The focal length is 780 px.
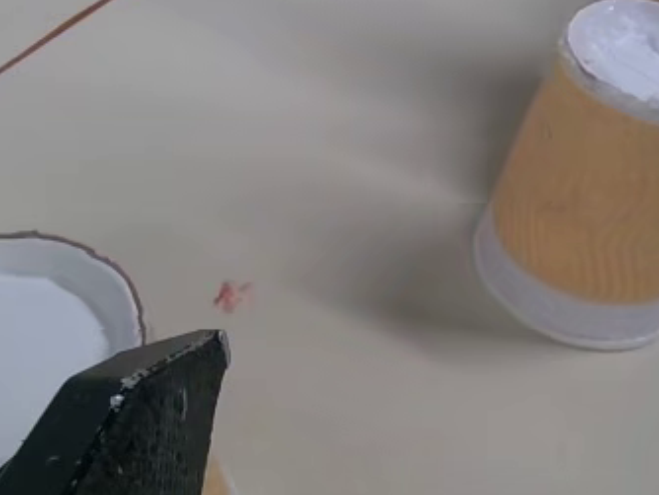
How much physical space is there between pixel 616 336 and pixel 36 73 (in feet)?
0.76

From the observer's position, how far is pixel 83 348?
5.44 inches

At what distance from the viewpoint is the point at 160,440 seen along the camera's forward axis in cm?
8.0

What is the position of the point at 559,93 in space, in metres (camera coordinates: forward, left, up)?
(0.197, -0.059, 0.040)

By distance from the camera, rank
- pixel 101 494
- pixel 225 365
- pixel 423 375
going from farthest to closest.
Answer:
pixel 423 375 → pixel 225 365 → pixel 101 494

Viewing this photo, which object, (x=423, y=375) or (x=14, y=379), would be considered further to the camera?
(x=423, y=375)

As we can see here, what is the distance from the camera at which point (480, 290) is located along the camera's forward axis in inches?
9.65

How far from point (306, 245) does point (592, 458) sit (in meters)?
0.11

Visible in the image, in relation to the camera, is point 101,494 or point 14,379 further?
point 14,379

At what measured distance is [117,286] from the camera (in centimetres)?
13.8

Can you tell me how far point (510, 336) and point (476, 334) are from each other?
0.035 ft

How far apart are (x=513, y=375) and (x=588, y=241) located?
46 millimetres

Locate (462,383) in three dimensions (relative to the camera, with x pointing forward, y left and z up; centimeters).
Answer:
(22.3, -3.9, -4.0)

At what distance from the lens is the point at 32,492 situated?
2.54 inches

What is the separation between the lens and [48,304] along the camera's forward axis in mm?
144

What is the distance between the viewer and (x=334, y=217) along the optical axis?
26.4 cm

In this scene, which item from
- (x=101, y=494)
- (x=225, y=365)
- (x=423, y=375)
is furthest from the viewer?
(x=423, y=375)

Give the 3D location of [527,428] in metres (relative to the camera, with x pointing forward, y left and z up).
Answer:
(0.214, -0.056, -0.051)

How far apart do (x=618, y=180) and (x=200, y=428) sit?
0.14m

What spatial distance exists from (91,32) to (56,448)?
289mm

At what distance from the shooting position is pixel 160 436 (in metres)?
0.08

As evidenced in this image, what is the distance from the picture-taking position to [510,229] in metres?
0.23

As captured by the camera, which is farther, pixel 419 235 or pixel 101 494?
pixel 419 235
